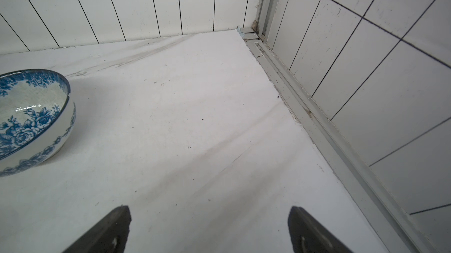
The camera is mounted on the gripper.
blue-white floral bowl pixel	column 21, row 126
